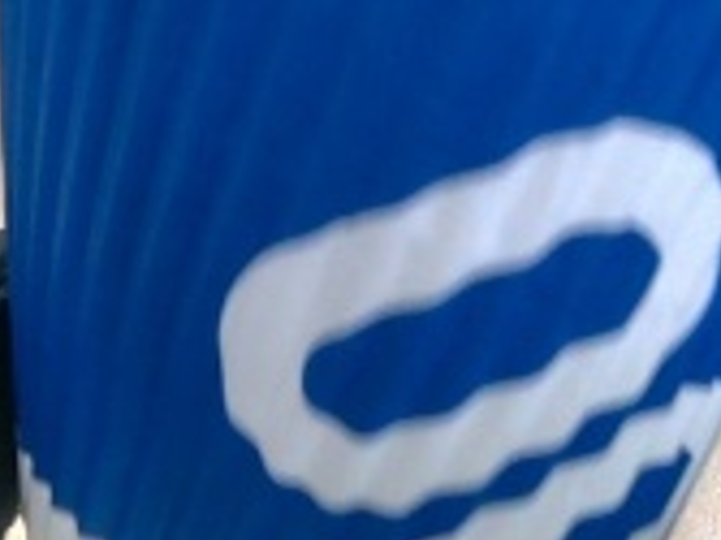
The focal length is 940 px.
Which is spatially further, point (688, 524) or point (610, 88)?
point (688, 524)

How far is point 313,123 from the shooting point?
48mm

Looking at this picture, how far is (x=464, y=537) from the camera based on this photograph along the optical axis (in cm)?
6.2

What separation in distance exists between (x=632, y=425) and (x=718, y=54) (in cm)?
2.4

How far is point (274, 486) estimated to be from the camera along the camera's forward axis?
0.198 ft

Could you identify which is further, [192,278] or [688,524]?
[688,524]

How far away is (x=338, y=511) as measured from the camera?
6.1 cm

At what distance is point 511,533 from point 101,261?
32mm

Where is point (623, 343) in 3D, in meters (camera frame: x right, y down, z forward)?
(0.015, 0.004, 0.056)

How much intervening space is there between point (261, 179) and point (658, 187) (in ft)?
0.070

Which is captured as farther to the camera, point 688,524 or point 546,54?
point 688,524

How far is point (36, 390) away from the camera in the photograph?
70mm

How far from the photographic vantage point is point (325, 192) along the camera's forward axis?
50mm

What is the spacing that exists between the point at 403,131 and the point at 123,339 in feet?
0.077

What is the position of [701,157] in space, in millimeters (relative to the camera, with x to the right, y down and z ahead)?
(18, -6, 51)

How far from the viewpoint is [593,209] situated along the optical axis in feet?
0.168

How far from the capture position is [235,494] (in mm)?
61

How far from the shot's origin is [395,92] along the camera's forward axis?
0.047 metres

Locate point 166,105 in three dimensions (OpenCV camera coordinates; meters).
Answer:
(-0.011, -0.009, 0.050)
